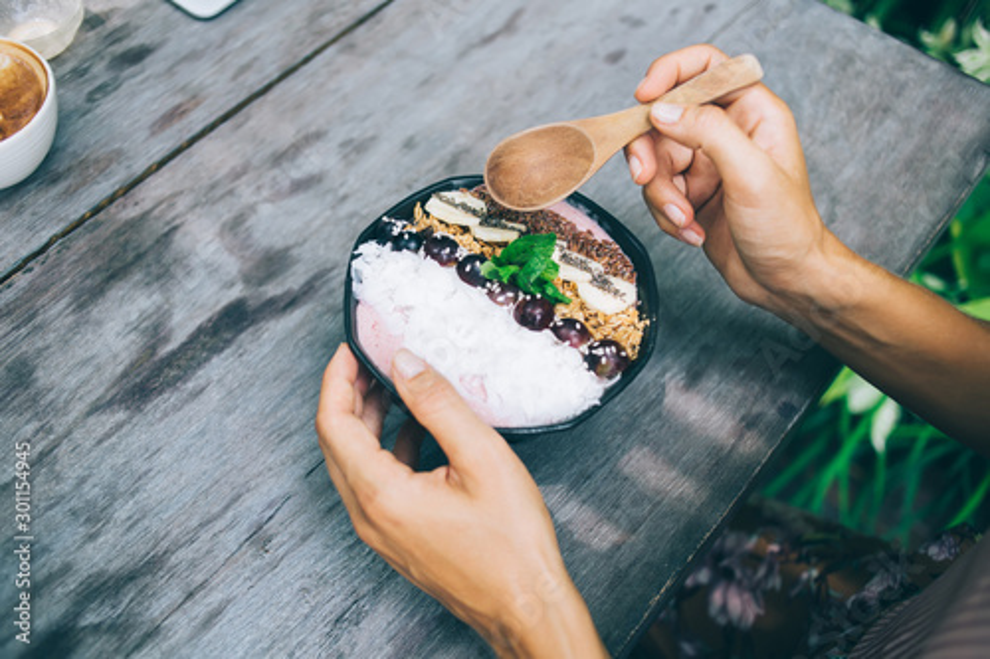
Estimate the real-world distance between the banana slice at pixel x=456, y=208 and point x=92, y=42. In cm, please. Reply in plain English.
Straight-line distance, the banana slice at pixel x=456, y=208 to point x=92, y=42: 29.1 cm.
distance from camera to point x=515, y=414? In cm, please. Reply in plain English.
Point x=515, y=414 has a depth from the camera of 35.2 cm.
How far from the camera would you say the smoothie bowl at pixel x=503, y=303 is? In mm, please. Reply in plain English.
The range from the camera to the smoothie bowl at pixel x=503, y=303 is 375 mm.
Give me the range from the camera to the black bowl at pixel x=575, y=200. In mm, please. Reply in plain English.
The estimated depth of the black bowl at pixel x=575, y=200 from the camera is 401 mm.
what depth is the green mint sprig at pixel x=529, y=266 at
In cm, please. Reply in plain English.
In this image, the depth of the green mint sprig at pixel x=529, y=266 is roughly 36.2 cm.
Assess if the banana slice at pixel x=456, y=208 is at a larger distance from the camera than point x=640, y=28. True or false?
False.
